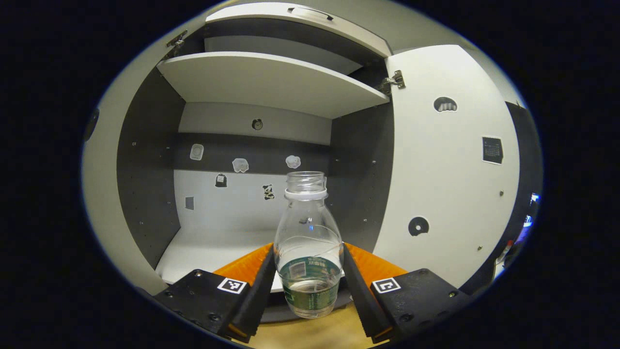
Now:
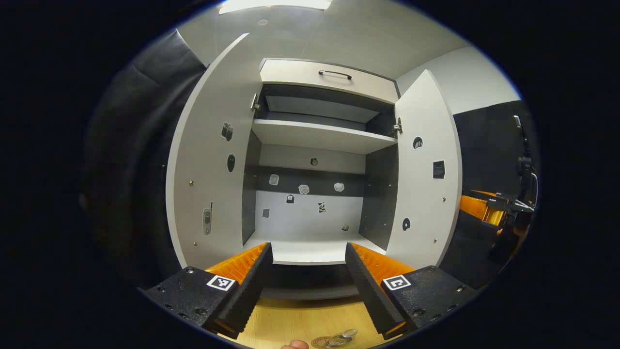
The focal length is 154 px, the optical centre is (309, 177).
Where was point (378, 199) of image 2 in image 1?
[352, 181]
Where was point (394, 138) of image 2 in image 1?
[386, 95]
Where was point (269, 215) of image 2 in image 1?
[194, 207]
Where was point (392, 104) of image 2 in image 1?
[384, 57]
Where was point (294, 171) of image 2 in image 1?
[227, 138]
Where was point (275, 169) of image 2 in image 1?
[200, 136]
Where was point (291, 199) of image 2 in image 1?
[223, 181]
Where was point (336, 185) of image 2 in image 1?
[289, 159]
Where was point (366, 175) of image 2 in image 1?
[332, 146]
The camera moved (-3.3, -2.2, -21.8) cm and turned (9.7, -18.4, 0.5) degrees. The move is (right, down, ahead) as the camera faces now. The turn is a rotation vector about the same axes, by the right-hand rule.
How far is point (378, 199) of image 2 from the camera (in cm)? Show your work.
Same point in image 1: (352, 181)
Lens distortion: too large to triangulate
Depth by eye ≈ 55.3 cm
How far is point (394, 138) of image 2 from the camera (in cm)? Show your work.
Same point in image 1: (386, 95)
Lens distortion: too large to triangulate
Depth by eye ≈ 46.3 cm
